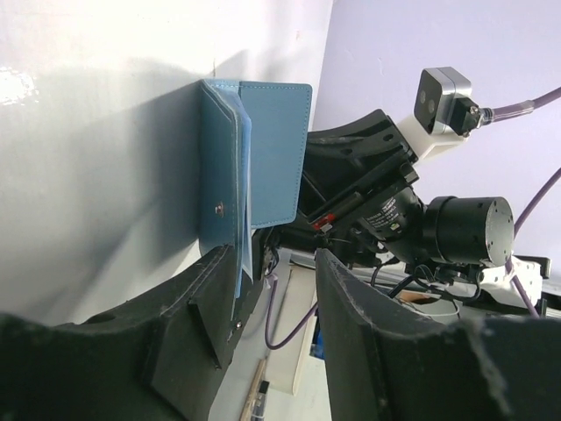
1. Work out how far pixel column 253, row 178 is from the camera's viewpoint. (in centimetres) Leave out the unit.
22
2. camera distance: the holder @ column 263, row 149 less than pixel column 88, row 299? Answer yes or no.
no
3. What depth does the camera see pixel column 56, row 178 at in centimetres? Leave out the unit.
10
4. Report the depth value at pixel column 252, row 20. (in centimetres) Leave out the unit.
24
5. Quick one: pixel column 541, row 126 nearer the lens than pixel column 294, row 195? Answer yes or no.
no
6. Estimate, in the real 3D scene, the distance from the holder @ column 263, row 149 to pixel column 541, row 126. (in centimetres) Leave out the unit.
69
7. what is distance between pixel column 294, row 195 and pixel column 145, row 99
(in centimetres) Leave out the unit.
12
